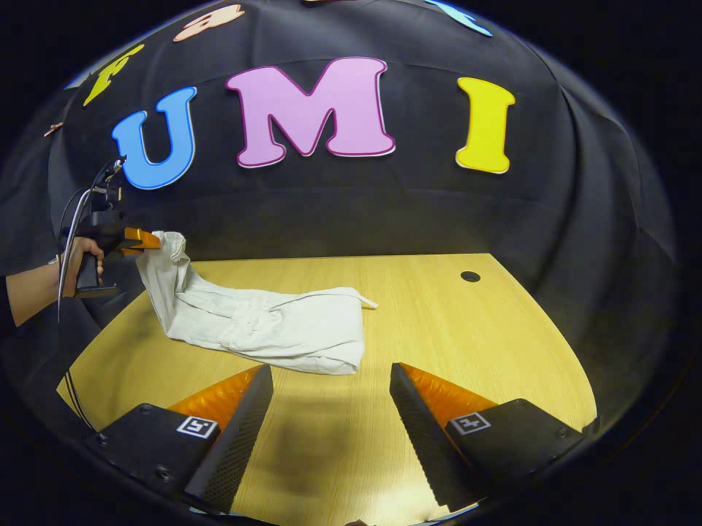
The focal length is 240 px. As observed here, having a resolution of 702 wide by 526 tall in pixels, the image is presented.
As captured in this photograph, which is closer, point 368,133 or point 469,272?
point 368,133

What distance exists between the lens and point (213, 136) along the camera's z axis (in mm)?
425

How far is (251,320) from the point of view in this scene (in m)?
0.417

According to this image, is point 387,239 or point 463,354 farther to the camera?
point 387,239

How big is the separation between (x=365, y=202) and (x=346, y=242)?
0.149 m

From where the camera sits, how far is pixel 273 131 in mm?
444

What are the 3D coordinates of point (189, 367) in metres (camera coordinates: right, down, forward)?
(-0.302, 0.226, 0.328)

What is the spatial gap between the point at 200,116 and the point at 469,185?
713mm

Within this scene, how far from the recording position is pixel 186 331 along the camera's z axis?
0.409 metres

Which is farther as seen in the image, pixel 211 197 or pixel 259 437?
pixel 211 197

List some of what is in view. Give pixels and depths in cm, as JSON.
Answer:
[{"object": "trousers", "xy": [257, 329], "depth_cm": 38.7}, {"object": "table", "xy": [444, 321], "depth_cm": 44.7}]

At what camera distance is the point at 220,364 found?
0.345 m

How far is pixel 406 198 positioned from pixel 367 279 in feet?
0.857

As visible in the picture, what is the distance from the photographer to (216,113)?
384mm

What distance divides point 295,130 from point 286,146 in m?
0.050

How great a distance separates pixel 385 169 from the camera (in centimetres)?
52.5

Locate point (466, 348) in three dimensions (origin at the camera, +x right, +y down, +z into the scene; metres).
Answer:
(0.218, 0.177, 0.375)

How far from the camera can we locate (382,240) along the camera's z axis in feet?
2.202
